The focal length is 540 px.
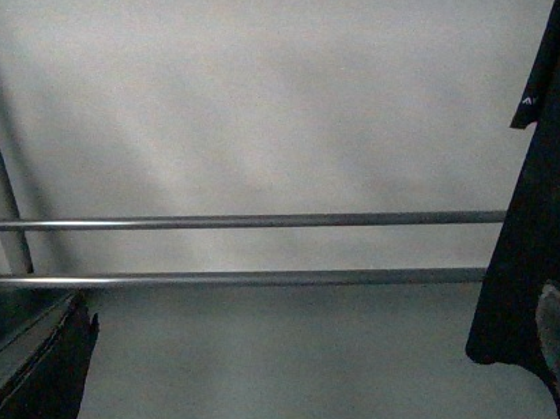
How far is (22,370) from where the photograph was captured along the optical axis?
77 millimetres

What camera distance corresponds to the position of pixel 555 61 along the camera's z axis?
26.23 inches

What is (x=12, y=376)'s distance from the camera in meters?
0.075

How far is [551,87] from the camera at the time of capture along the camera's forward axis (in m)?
0.671

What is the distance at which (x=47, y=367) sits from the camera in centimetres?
8.1

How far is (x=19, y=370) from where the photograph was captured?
77 millimetres

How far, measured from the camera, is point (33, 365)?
0.079 metres
